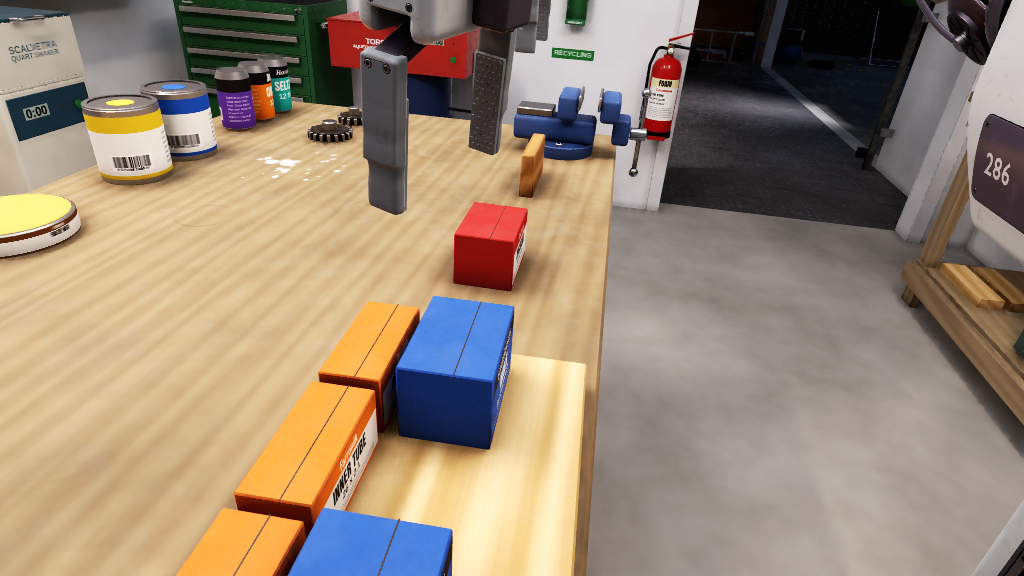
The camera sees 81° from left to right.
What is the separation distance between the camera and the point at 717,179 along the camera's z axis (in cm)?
401.4

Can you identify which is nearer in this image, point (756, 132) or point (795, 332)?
point (795, 332)

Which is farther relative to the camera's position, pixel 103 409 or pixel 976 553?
pixel 976 553

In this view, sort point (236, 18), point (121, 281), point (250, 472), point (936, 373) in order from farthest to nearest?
point (236, 18) > point (936, 373) > point (121, 281) > point (250, 472)

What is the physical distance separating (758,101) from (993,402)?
4926 millimetres

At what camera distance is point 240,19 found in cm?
286.8

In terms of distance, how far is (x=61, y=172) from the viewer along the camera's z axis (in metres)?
2.263

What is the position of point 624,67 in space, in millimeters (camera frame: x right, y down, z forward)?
(582, -1141, 3114)

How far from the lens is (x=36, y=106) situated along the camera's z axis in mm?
2124

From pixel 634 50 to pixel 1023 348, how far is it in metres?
2.071

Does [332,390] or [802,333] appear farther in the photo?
[802,333]

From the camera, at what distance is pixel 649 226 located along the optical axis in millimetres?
3253

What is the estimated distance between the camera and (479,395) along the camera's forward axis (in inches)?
17.78

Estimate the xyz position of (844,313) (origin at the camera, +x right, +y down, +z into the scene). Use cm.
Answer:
(141.8, 10.9, 256.7)

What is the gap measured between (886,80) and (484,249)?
9290mm

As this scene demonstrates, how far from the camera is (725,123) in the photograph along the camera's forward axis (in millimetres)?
5389

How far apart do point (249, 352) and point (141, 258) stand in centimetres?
27.9

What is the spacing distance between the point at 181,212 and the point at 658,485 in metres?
1.359

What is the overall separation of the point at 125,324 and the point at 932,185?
3.634 meters

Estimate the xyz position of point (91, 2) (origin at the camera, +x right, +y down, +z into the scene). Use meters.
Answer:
(-1.946, -1.321, 2.785)

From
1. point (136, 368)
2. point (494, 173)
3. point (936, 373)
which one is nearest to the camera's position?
point (136, 368)

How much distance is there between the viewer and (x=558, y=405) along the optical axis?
0.531 meters

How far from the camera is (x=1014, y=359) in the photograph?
197.3 centimetres
